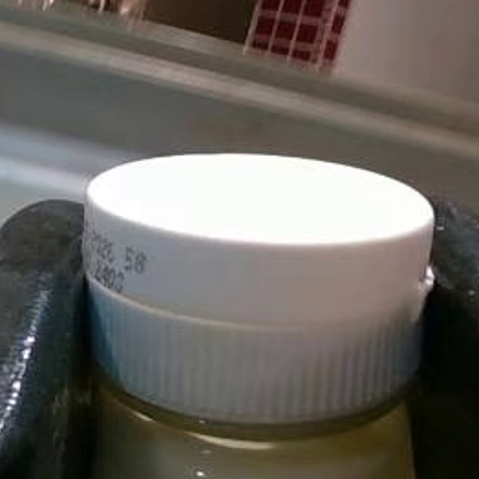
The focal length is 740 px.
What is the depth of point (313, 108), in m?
0.199
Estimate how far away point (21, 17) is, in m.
0.194
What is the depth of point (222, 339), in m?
0.065
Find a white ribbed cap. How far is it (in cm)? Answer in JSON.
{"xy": [260, 282], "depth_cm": 6.3}
